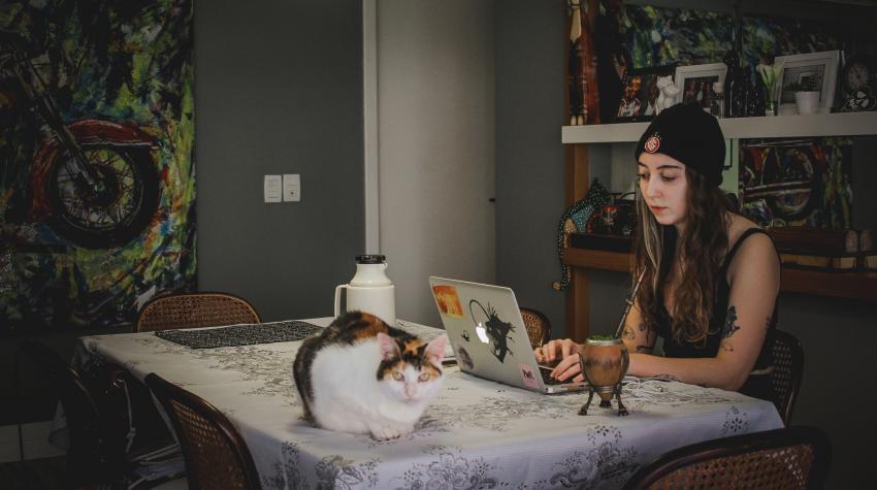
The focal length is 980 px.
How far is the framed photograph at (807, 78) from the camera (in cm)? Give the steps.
Edge pixels: (774, 64), (840, 64)
Actual size: about 23.5 cm
Apparent size = 840 - 774 = 66 px
Depth = focal length * actual size / apparent size = 980 * 23.5 / 66 = 348.9 cm
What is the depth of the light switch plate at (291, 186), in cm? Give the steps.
Edge pixels: (291, 174), (291, 202)
Actual size: about 13.4 cm
Apparent size = 202 - 174 = 28 px
Depth = focal length * actual size / apparent size = 980 * 13.4 / 28 = 469.0 cm
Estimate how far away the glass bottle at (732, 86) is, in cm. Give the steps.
Edge pixels: (732, 48), (732, 116)
Actual size: about 26.0 cm
Apparent size = 116 - 48 = 68 px
Depth = focal length * actual size / apparent size = 980 * 26.0 / 68 = 374.7 cm
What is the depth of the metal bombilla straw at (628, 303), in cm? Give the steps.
Edge pixels: (642, 269), (616, 338)
Actual size: about 15.1 cm
Apparent size = sqrt((642 - 616)^2 + (338 - 269)^2) = 74 px
Depth = focal length * actual size / apparent size = 980 * 15.1 / 74 = 200.0 cm
